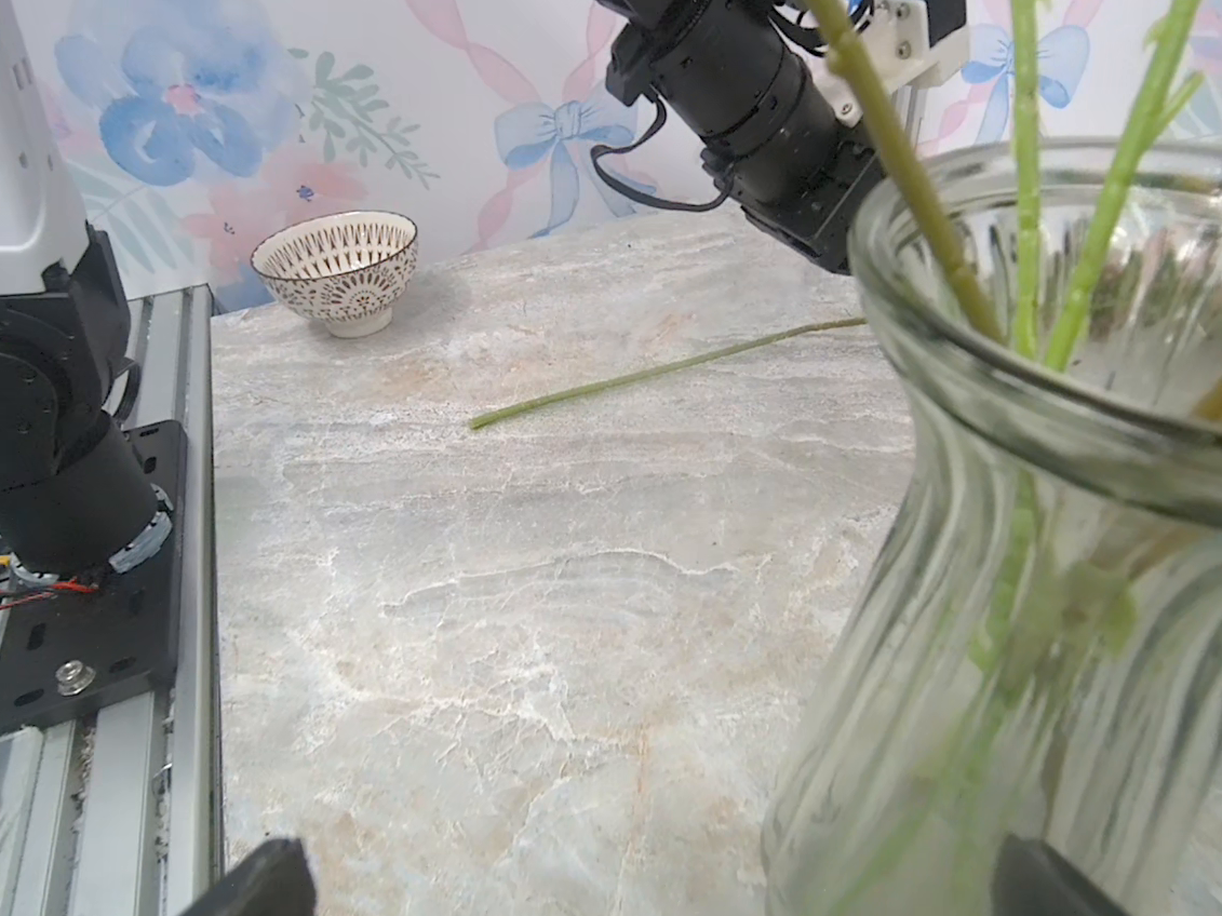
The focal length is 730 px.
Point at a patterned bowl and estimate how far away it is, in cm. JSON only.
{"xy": [351, 287], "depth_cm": 49.1}
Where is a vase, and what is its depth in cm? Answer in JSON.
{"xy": [1108, 549], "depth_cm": 10.1}
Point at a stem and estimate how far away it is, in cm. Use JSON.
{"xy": [617, 381], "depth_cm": 47.8}
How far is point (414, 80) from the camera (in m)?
0.603
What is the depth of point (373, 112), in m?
0.601
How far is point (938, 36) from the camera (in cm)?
36.9
